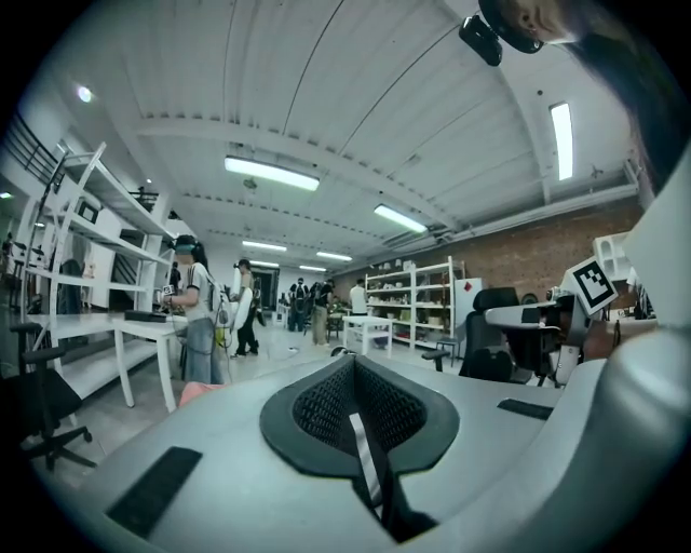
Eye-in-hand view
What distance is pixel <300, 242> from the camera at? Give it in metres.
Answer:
about 4.924 m
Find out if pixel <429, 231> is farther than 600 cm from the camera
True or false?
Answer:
false
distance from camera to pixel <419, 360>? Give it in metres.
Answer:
about 2.599 m
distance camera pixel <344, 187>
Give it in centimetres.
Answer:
about 243.2 cm
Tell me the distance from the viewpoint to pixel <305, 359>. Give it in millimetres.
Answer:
about 2550 mm
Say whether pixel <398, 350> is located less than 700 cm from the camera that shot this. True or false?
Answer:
true
